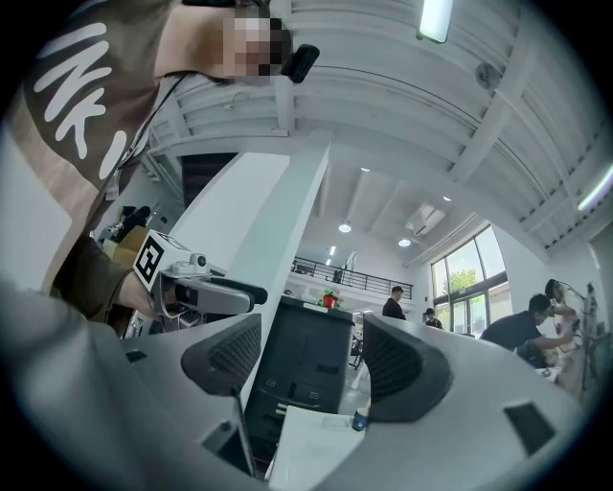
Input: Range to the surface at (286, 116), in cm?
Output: 110.8 cm
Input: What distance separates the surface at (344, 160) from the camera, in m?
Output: 1.287 m
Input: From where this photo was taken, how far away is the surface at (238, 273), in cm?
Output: 53.5 cm
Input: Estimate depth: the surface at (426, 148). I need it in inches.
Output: 41.9 in
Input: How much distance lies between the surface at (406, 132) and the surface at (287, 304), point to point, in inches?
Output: 70.0 in
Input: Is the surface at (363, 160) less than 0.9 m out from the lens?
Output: No
